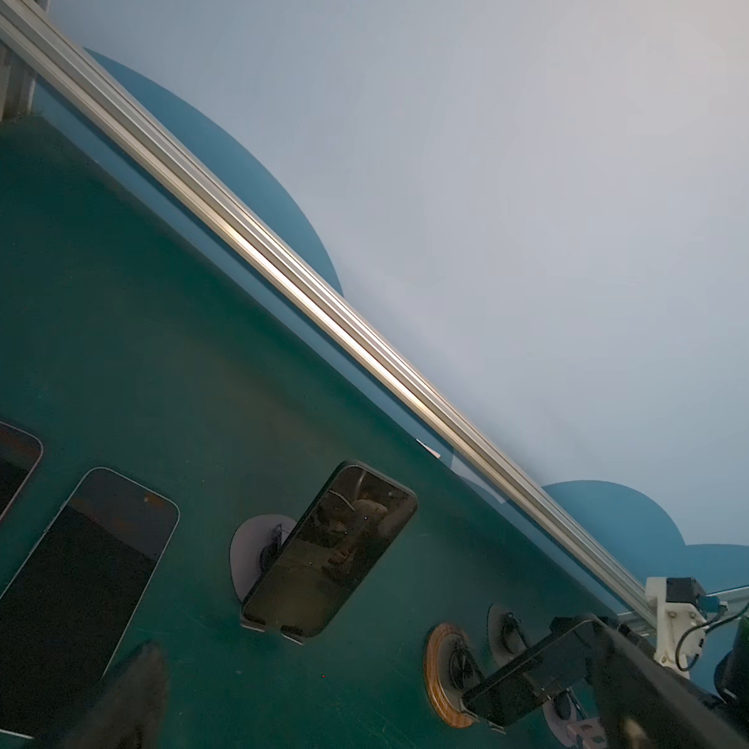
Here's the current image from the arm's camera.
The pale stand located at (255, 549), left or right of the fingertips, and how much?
left: 10.1 cm
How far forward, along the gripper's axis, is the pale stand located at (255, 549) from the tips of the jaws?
~21.6 cm
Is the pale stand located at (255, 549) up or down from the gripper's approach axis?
down
